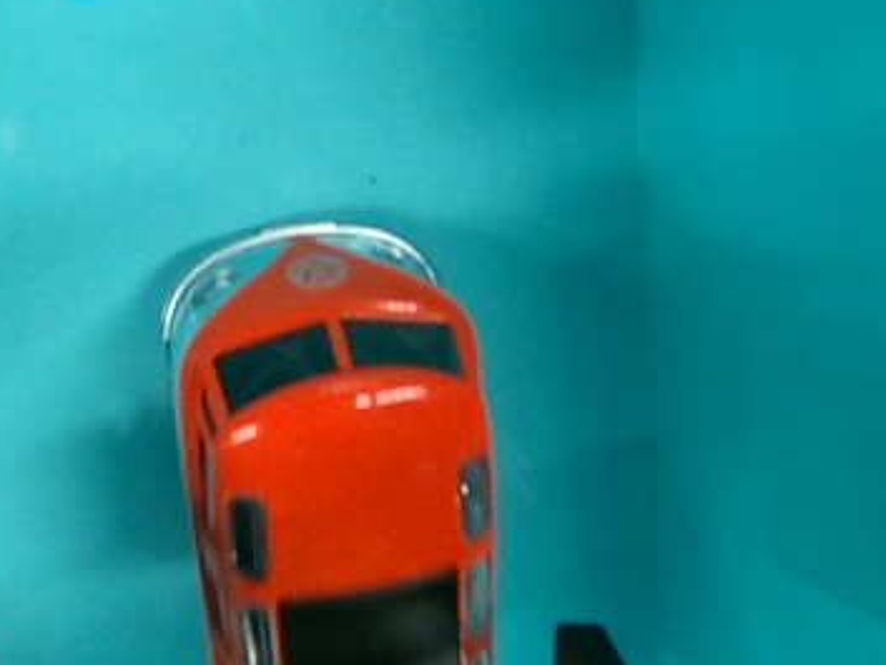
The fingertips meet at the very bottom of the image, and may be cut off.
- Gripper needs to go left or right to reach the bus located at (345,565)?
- right
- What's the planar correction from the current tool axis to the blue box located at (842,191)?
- 8.6 cm to the right and 7.7 cm up
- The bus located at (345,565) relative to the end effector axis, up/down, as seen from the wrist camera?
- 2.6 cm up
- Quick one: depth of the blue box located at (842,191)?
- ~14.6 cm
